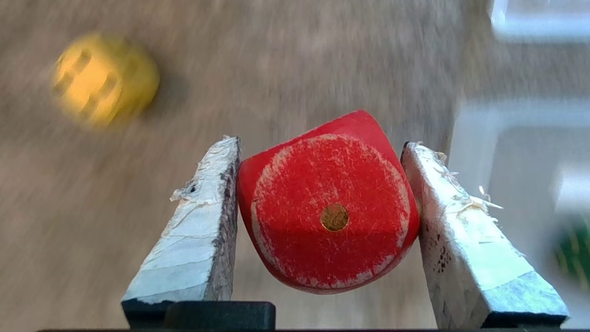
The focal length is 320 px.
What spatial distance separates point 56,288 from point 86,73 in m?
0.240

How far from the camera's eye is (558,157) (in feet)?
0.878

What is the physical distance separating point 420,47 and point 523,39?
0.079 metres

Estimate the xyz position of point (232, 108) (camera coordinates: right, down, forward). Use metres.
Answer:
(-0.053, -0.048, 0.267)

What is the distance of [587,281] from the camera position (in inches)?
11.73

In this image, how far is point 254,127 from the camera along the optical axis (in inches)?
10.67

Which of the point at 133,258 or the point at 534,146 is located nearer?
the point at 534,146

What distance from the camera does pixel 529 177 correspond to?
0.897 feet

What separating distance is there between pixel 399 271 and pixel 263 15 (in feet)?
0.847

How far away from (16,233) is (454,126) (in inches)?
16.58

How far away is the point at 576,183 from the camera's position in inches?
10.76

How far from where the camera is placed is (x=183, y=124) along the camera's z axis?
0.893 feet

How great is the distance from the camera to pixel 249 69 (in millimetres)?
258

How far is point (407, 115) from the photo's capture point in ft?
0.865

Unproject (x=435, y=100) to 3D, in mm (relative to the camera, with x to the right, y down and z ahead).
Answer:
(116, -54, 259)

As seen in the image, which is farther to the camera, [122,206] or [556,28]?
[122,206]

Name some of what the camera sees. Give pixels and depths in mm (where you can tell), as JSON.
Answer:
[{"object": "dark green die", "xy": [583, 252], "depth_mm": 291}, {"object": "flat ribbed lid", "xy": [546, 16], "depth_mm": 237}, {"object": "yellow die", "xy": [103, 81], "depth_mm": 223}, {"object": "red die", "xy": [329, 202]}, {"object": "clear box", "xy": [502, 154]}]
